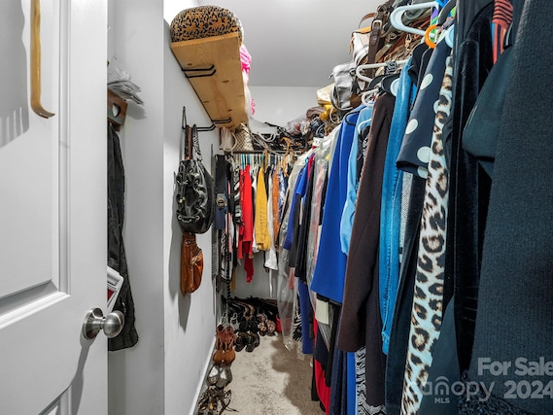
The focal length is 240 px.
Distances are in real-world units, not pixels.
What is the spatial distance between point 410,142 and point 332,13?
5.97ft

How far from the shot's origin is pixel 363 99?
86 centimetres

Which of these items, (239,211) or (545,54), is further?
(239,211)

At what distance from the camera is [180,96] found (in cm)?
114

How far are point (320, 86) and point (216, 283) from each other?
2.40m

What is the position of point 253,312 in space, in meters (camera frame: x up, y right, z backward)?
(-1.07, -0.25, -2.44)

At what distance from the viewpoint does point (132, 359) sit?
3.19ft

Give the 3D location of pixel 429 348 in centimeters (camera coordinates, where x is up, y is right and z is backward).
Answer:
(-21, 22, -37)

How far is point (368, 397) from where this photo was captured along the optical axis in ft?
1.82

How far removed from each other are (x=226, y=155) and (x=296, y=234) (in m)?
1.27

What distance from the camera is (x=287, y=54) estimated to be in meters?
2.21

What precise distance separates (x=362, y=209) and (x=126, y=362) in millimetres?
1115

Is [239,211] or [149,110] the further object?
[239,211]

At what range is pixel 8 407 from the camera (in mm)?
311

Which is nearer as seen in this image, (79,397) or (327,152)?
(79,397)

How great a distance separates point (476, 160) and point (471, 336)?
9.2 inches

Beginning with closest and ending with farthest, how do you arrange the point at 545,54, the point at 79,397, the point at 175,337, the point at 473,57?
the point at 545,54, the point at 473,57, the point at 79,397, the point at 175,337

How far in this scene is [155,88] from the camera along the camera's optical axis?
952mm

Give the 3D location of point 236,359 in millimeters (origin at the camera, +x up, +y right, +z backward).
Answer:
(-1223, -328, -1928)

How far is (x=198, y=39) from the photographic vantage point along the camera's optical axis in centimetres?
98

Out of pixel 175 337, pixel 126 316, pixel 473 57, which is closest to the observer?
pixel 473 57

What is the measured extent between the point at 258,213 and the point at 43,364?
2.00 metres

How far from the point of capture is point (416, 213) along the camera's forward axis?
458 mm
